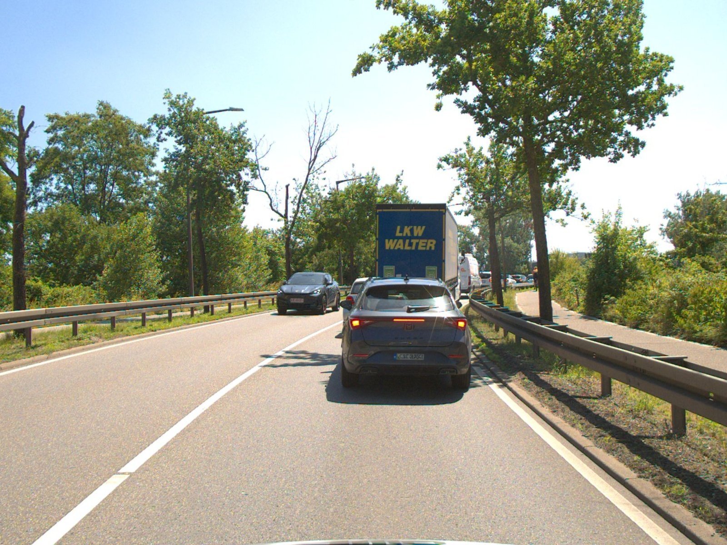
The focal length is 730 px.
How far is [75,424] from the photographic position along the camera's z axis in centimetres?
727

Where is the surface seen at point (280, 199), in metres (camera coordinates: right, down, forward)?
(-4.40, -3.66, 38.59)

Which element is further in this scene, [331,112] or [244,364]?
[331,112]

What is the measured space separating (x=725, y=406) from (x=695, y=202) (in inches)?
996

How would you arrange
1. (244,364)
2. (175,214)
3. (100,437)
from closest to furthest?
(100,437), (244,364), (175,214)

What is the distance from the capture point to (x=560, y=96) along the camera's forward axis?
658 inches

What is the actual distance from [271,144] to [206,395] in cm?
2798

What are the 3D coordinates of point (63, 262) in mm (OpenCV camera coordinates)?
(-16815, -536, 40782)

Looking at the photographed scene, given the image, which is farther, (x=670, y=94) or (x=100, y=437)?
(x=670, y=94)

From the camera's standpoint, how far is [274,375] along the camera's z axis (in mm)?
10866

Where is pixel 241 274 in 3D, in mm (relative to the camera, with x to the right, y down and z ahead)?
(-7176, 124, 42787)

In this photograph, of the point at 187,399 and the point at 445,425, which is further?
the point at 187,399

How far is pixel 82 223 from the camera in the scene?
40.6 metres

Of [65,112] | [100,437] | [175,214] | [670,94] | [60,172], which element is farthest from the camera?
[65,112]

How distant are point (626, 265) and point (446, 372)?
52.0 ft

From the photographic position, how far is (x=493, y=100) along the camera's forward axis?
51.3ft

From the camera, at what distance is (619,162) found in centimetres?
1455

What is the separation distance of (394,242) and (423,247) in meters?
1.07

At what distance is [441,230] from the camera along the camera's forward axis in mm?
26594

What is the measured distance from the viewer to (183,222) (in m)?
41.9

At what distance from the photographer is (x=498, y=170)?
81.8 ft

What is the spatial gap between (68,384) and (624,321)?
14.8 meters

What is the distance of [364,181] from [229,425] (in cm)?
4328
